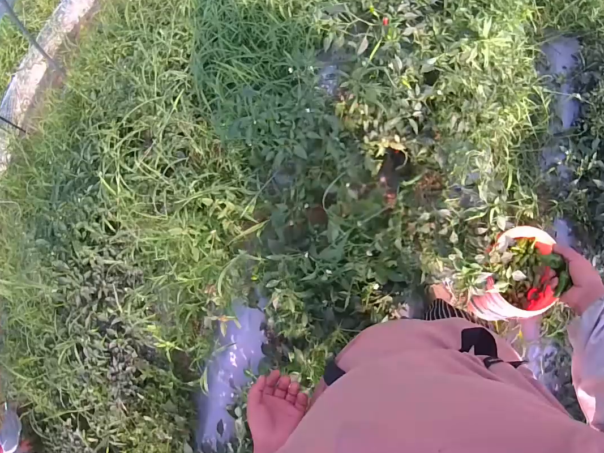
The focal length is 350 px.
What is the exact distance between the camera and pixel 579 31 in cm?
121.0

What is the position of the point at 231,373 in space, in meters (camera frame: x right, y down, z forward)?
(-0.303, 0.569, 1.277)

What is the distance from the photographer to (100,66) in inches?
52.98

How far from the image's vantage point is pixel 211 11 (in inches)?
48.58

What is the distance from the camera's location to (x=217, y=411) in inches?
50.35

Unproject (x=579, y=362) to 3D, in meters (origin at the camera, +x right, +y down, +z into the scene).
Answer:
(0.372, 0.193, 0.337)

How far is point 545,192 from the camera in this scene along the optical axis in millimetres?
1185

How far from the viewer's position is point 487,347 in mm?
358

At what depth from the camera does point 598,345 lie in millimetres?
310

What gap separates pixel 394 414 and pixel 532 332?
4.056 feet

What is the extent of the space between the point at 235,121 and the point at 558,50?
68.84 inches

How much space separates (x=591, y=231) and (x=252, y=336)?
1475mm

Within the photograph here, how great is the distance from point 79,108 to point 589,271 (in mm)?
2084

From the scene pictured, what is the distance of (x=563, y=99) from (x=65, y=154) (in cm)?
223.2

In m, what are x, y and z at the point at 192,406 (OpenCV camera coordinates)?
(-0.518, 0.761, 1.326)

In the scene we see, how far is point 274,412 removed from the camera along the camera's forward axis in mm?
495

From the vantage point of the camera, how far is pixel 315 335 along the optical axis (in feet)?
3.082
